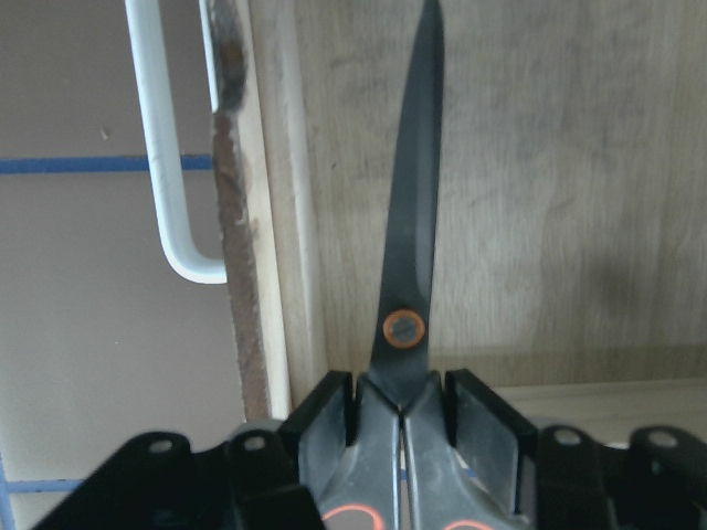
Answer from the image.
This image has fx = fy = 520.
- How far back from the lens is the spot at (78, 88)? A rough figure will do.
- approx. 32cm
- Distance, the spot at (183, 260) to the spot at (78, 88)? A rough figure will do.
- approx. 20cm
- Is the spot at (249, 285) less than 9.7cm away from where the picture was taken? (yes/no)
- no
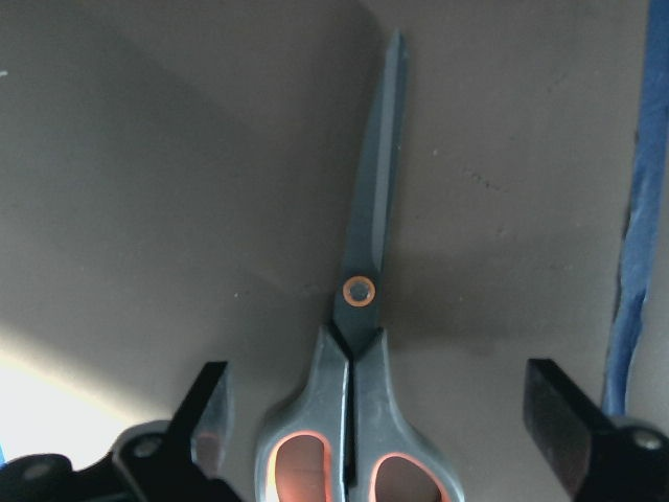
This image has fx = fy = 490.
- How far back from the lens is the spot at (373, 187)? A rough figure will do.
- approx. 16cm
- Distance, the spot at (432, 188) to the spot at (356, 43)? A rough figure will do.
- approx. 5cm
- Is the spot at (344, 235) less than 30cm away from where the picture was taken? (yes/no)
- yes
